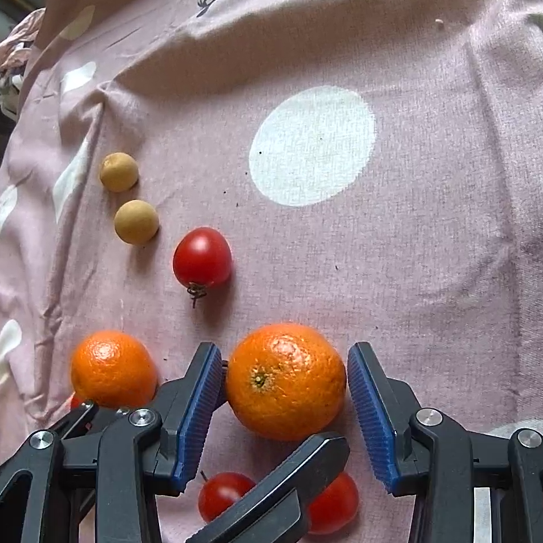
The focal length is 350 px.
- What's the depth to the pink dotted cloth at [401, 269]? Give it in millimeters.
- About 131mm
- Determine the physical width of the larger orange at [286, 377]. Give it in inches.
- About 1.6in
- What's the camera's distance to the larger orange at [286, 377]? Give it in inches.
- About 4.1in
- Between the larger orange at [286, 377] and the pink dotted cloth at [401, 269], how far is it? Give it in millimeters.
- About 61mm
